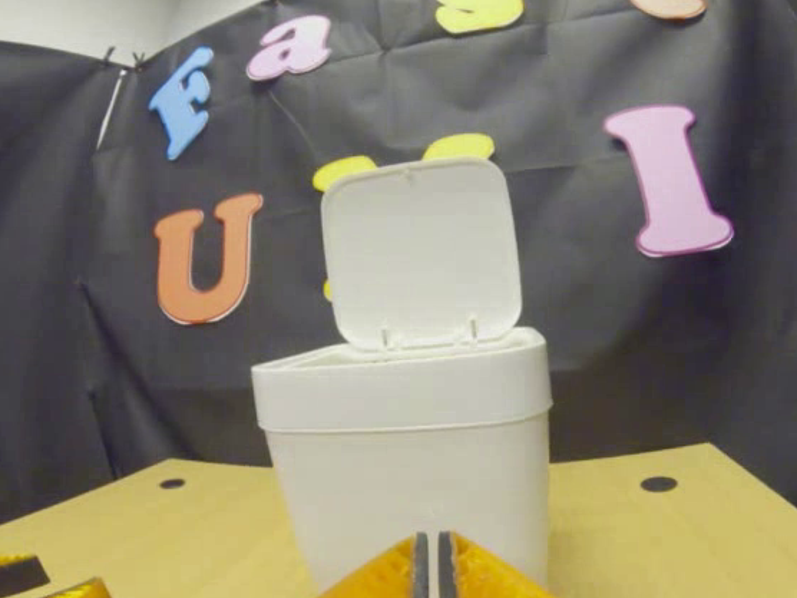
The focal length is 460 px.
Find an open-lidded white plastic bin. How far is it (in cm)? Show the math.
Position in the image: (397, 413)
Opposite edges: (252, 376), (546, 369)
Span in the image = sqrt((546 - 252)**2 + (376 - 369)**2) = 294 px
Actual span ~ 18.3 cm
Depth = focal length * actual span / span in the image = 460 * 18.3 / 294 = 28.6 cm
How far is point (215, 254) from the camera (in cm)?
90.2
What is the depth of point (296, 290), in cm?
86.8
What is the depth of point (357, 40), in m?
0.820
